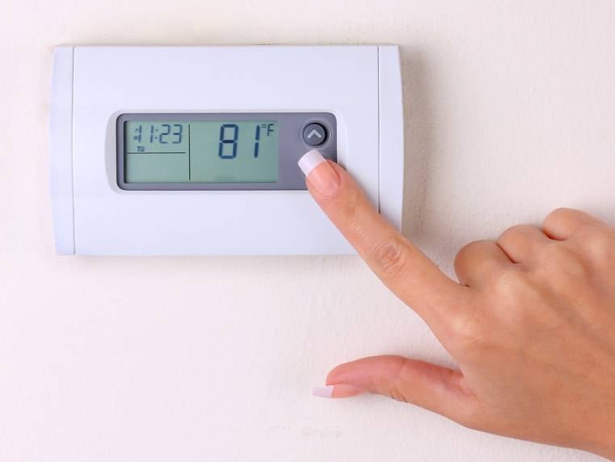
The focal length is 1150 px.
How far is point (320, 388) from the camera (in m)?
0.481
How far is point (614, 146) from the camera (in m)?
0.481
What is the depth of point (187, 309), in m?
0.485
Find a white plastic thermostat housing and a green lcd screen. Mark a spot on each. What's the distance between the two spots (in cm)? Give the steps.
White plastic thermostat housing: at (216, 91), depth ≈ 45.7 cm
Green lcd screen: at (201, 150), depth ≈ 46.3 cm
Difference across the image ≈ 2.4 cm
Depth difference = 46.3 − 45.7 = 0.6 cm
Distance = √(difference across the image² + depth difference²) = √(2.4² + 0.6²) = 2.5 cm
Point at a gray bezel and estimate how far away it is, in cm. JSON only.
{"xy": [284, 148], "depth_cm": 46.1}
